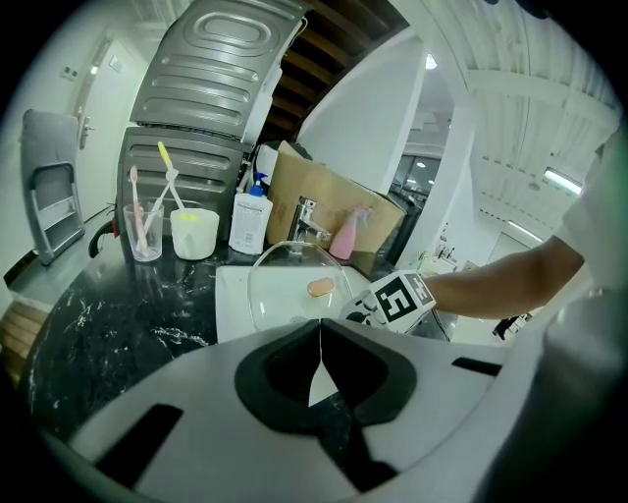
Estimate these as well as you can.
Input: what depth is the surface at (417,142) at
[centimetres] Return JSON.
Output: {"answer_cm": 391.1}
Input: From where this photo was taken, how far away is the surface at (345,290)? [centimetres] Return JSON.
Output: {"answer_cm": 43.8}
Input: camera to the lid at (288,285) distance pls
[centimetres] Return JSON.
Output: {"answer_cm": 36.1}
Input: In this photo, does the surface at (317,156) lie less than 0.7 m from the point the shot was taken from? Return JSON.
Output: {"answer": false}
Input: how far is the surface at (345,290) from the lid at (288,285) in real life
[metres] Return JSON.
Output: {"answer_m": 0.180}
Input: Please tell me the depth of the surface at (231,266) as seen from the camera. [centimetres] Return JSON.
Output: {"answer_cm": 31.3}
